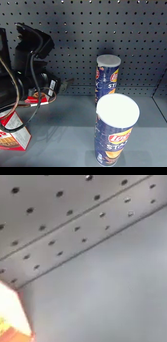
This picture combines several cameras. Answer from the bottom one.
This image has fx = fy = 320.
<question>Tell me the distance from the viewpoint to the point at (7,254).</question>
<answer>That's 26 centimeters.</answer>
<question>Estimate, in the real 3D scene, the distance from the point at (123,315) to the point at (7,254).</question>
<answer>I get 11 centimeters.</answer>
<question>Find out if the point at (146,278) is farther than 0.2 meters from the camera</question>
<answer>Yes</answer>
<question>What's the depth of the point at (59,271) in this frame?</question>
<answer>Looks like 31 centimeters.</answer>
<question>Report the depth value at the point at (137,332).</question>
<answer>It's about 27 centimeters away.</answer>
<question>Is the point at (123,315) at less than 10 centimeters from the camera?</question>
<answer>No</answer>
